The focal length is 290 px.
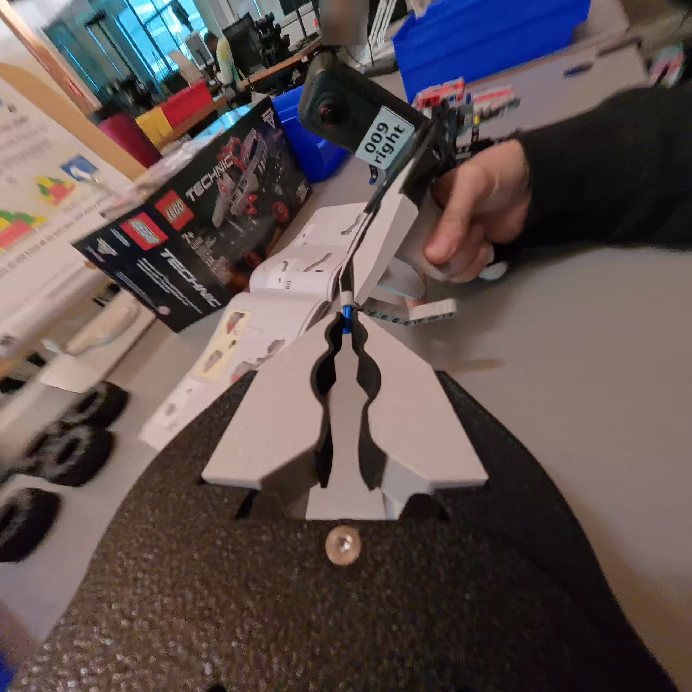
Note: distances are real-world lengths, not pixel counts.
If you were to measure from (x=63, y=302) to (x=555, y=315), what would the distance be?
467 mm

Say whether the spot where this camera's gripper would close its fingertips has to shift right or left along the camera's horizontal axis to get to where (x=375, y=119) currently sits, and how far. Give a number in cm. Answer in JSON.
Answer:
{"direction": "right", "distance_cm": 2.2}

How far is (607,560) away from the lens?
132 millimetres

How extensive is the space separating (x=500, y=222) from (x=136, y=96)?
2.640 metres

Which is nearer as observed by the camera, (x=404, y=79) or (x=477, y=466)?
(x=477, y=466)

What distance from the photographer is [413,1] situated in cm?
89.9

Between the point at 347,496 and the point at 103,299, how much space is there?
707 mm

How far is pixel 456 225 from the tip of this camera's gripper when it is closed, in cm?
9.2

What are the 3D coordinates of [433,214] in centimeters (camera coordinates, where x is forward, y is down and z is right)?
(19.0, -8.6, 5.7)

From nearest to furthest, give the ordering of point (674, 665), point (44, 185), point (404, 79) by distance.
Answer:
point (674, 665) < point (44, 185) < point (404, 79)

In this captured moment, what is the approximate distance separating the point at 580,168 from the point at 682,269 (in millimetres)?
98

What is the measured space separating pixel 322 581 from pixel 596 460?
6.94 inches

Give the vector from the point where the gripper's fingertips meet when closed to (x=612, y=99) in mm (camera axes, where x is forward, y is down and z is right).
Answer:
(37, -147, 174)

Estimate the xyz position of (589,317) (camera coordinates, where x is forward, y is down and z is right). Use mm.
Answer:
(201, -20, 168)

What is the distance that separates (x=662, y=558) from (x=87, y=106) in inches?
289.79

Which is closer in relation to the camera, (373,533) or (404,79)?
(373,533)

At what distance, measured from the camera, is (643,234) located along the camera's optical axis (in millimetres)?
206

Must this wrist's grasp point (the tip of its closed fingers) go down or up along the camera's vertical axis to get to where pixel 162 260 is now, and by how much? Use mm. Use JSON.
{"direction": "up", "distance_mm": 80}

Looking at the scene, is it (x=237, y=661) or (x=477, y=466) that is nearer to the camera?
(x=237, y=661)

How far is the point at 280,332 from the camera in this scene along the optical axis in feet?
0.968

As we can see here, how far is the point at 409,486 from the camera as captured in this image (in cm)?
6.6

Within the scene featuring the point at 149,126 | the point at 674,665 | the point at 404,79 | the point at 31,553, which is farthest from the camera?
the point at 149,126

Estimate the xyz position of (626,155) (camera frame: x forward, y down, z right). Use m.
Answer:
(0.184, -0.120, 0.178)

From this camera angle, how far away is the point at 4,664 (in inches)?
7.72

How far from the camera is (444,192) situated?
201 mm

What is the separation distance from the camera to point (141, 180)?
1.161 feet

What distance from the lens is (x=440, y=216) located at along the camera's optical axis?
19.6 centimetres
